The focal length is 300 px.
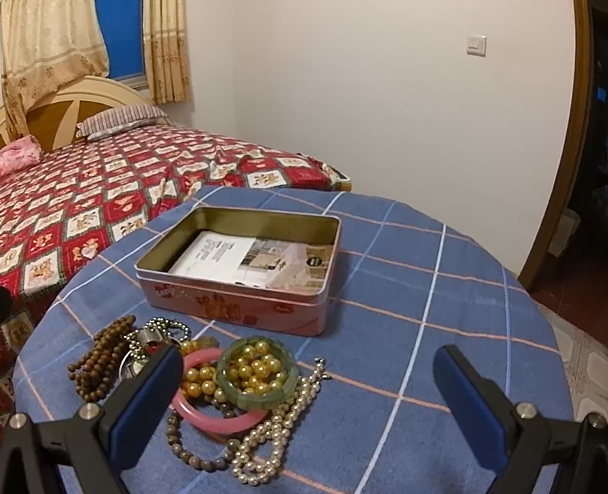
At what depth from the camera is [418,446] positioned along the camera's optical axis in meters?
0.162

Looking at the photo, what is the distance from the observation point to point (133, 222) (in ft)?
1.514

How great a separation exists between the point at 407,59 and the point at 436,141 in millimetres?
419

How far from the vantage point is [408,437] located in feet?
0.558

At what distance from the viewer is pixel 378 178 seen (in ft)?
5.101

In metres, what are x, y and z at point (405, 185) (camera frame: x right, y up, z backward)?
(0.517, 0.317, -1.439)

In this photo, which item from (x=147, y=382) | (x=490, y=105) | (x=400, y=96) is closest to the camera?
(x=147, y=382)

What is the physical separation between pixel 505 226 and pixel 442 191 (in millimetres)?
346

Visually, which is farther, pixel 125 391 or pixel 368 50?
pixel 368 50

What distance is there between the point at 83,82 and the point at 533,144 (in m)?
2.639

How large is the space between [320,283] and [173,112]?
7.737 ft

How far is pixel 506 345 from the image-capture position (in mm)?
224

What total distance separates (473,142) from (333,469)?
1313mm

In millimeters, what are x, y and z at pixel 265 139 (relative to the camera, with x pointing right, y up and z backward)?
(-295, 826, -2181)

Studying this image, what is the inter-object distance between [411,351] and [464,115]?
1211 millimetres

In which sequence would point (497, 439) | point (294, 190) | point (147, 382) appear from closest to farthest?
point (497, 439)
point (147, 382)
point (294, 190)

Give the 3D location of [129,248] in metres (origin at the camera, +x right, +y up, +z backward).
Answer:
(-0.246, 0.000, -0.371)

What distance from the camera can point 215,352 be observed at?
22.2cm

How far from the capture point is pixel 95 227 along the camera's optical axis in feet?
1.444

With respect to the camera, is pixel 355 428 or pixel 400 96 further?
pixel 400 96

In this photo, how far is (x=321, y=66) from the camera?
1519 millimetres

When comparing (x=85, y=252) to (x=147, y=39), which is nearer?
(x=85, y=252)

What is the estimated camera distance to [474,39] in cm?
86.5
